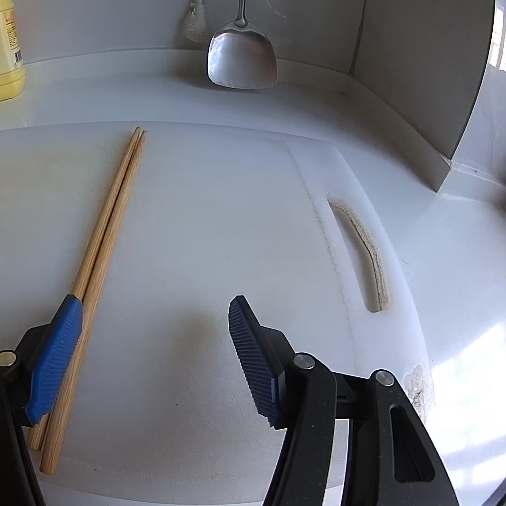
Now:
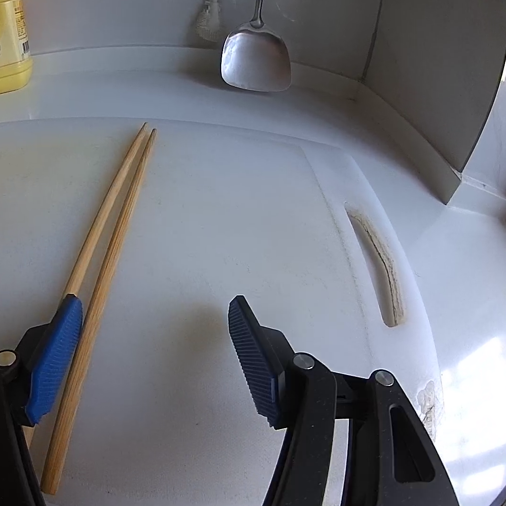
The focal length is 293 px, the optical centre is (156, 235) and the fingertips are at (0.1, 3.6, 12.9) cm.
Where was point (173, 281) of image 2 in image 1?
[166, 281]
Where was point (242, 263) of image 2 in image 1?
[232, 261]
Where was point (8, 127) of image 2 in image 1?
[4, 136]
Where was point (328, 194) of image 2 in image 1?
[311, 186]
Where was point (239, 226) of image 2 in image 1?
[227, 223]
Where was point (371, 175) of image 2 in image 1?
[358, 167]
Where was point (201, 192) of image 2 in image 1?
[190, 191]
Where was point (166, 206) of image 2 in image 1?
[156, 206]
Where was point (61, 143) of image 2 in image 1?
[56, 150]
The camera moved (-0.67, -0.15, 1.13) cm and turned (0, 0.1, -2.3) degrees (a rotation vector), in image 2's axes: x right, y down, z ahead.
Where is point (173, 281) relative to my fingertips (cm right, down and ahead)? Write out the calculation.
Match in image 1: (166, 281)
Lens distortion: small
With the camera's turn undone = (166, 281) rotated by (0, -0.1, 2.3) degrees = (164, 281)
Disparity in x = 164 - 173 = -9 px, too small to triangulate
Depth by eye ~ 13.9 cm
Right of the camera = (x - centre x) * depth / focal length = (173 - 156) * 13.9 / 293 = 0.8 cm
Down from the camera = (y - centre y) * depth / focal length = (281 - 235) * 13.9 / 293 = 2.2 cm
Offset = (right, down, depth) - fingertips = (0.8, 2.2, 13.9) - (0.1, 3.6, 12.9) = (0.7, -1.4, 1.0) cm
Is that point where the fingertips would close? maybe
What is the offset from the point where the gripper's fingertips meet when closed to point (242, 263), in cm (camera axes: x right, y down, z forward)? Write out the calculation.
Match in image 1: (232, 261)
Lens distortion: too large to triangulate
Depth by eye ~ 14.7 cm
Right of the camera ~ 4.5 cm
Down from the camera ~ 1.5 cm
Offset = (right, down, depth) - fingertips = (4.5, 1.5, 14.7) - (0.1, 3.6, 12.9) = (4.4, -2.1, 1.8) cm
Is that point where the fingertips would close? no
